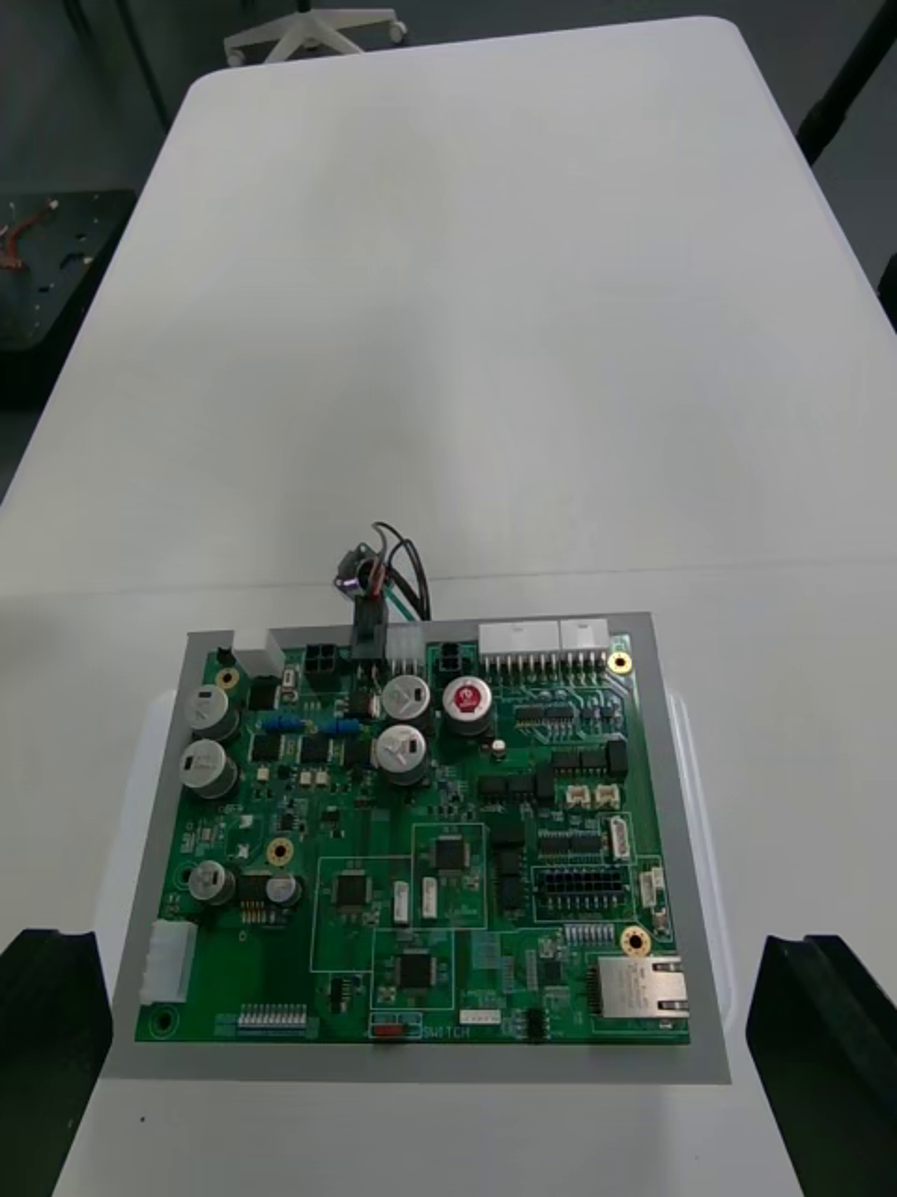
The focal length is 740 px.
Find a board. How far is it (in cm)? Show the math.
Location: (533, 870)
Edge pixels: (172, 840), (658, 840)
Size in the image = 658 - 172 = 486 px
True size ≈ 17.3 cm
Depth = focal length · true size / size in the image = 740 · 17.3 / 486 = 26.3 cm
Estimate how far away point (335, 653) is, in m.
0.29
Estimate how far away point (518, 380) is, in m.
0.60
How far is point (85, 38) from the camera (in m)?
3.17
